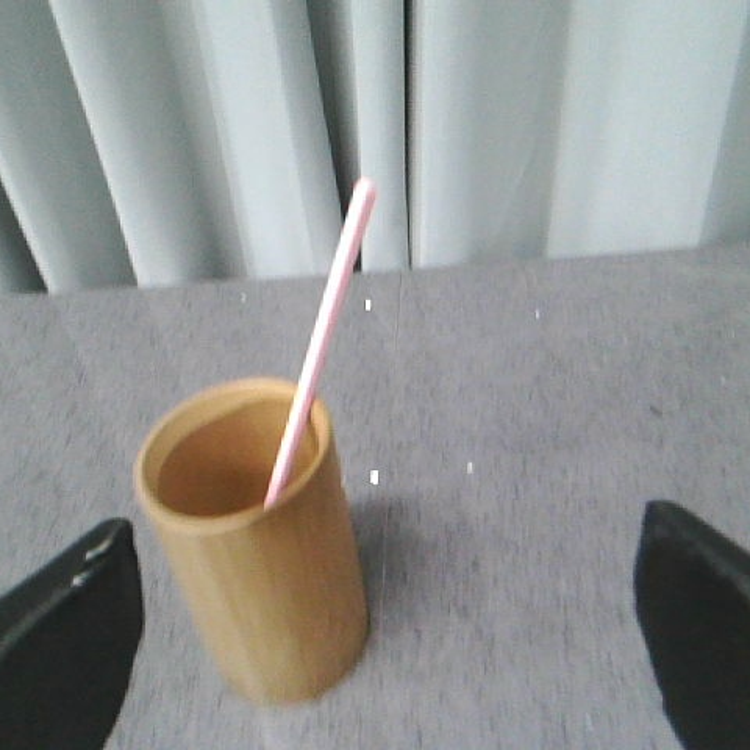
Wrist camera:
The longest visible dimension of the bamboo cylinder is 14.6 cm.
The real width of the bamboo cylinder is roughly 7.5 cm.
